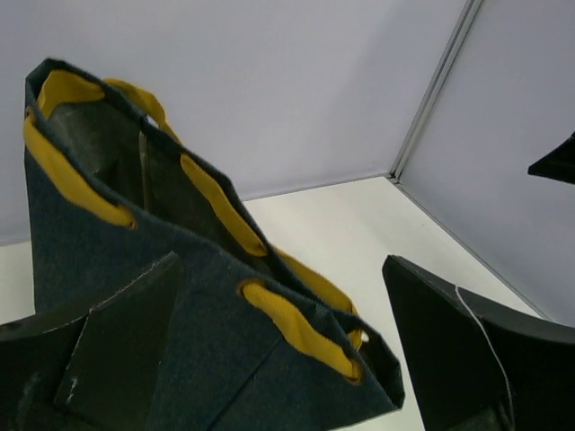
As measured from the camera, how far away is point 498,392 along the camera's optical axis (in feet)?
0.229

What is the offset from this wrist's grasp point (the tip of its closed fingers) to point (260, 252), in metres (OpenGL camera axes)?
(-0.025, -0.013, -0.184)

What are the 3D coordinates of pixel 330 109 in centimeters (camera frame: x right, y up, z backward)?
(9.8, 26.2, -83.5)

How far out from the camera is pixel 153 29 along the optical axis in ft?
1.798

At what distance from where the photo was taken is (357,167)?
1.033m

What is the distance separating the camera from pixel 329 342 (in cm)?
28.7

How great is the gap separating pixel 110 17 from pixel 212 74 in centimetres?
18.1

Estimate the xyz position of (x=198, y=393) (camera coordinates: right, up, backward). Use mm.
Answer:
(-83, -160, -318)

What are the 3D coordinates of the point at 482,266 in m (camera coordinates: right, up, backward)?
(0.472, -0.116, -0.846)

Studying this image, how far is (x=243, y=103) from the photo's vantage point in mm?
712

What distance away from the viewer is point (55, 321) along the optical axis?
0.078 metres

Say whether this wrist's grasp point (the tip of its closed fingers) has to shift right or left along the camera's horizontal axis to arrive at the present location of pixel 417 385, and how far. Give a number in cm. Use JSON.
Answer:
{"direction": "right", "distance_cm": 4.4}

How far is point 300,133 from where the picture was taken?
2.761 feet

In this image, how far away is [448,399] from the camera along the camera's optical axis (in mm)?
91

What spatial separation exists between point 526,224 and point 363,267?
42.4cm

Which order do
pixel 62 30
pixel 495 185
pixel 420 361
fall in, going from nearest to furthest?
pixel 420 361 → pixel 62 30 → pixel 495 185

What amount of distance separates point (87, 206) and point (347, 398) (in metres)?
0.280

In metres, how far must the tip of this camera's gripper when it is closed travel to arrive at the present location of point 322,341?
0.159

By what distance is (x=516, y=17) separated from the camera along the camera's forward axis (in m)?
0.765

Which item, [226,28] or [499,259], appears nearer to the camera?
[226,28]

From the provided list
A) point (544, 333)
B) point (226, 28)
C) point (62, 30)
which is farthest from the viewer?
point (226, 28)

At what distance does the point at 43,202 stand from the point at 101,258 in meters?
0.092

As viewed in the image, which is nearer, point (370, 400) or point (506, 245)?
point (370, 400)

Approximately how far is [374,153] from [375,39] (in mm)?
340

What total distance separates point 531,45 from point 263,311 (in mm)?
846

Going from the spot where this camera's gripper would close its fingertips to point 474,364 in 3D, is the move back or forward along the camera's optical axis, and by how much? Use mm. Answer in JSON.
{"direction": "back", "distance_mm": 71}

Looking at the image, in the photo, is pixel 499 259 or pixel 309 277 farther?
pixel 499 259
